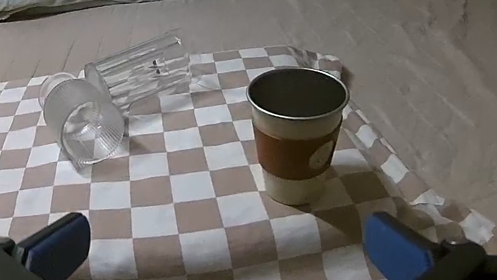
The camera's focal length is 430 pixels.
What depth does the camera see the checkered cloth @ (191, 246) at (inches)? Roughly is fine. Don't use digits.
Thirteen inches.

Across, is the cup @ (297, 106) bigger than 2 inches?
Yes.

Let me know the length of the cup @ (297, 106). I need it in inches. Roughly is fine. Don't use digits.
Five inches.

